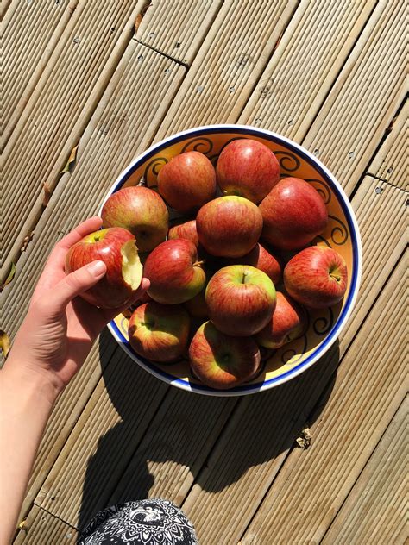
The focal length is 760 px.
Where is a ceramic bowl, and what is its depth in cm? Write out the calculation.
Location: (331, 236)
Opposite edges: (235, 125), (285, 381)
Apparent size = sqrt((285 - 235)^2 + (381 - 125)^2) = 261 px
Actual size: about 28.6 cm
Distance from the camera = focal length * actual size / apparent size = 760 * 28.6 / 261 = 83.3 cm
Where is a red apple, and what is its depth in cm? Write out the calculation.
Location: (115, 263)
Opposite edges: (97, 231), (122, 305)
Apparent size = sqrt((122 - 97)^2 + (305 - 231)^2) = 78 px
Actual size: about 7.9 cm
Distance from the camera = focal length * actual size / apparent size = 760 * 7.9 / 78 = 77.0 cm
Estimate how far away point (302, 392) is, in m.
0.890
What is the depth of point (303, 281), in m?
0.796
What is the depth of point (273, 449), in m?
0.894
